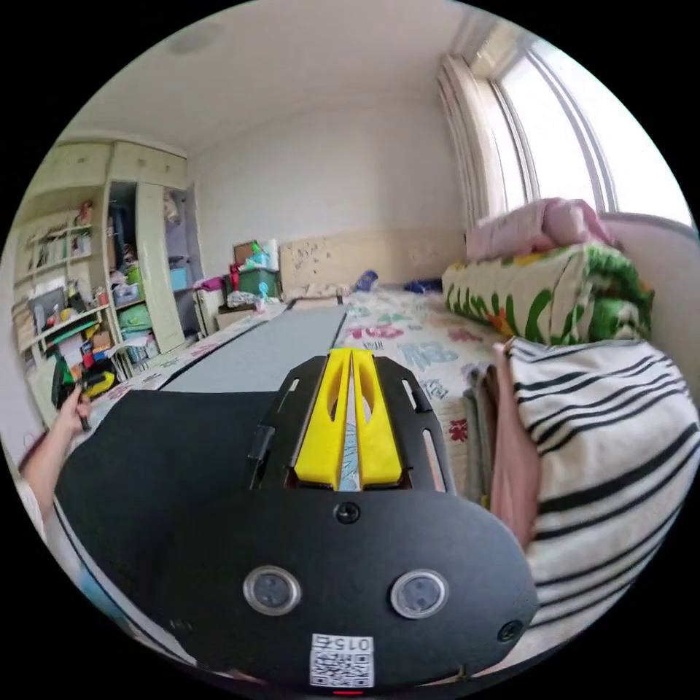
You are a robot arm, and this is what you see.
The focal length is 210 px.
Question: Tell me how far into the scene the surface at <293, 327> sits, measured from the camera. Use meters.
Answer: 1.871 m.

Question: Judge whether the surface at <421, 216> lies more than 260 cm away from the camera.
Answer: yes

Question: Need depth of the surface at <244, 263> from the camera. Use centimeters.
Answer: 419.0 cm, roughly.

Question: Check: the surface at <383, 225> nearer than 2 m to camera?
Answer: no

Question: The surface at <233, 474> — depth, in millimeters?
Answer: Depth: 428 mm.

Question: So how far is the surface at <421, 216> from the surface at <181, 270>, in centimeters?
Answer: ~612.0 cm

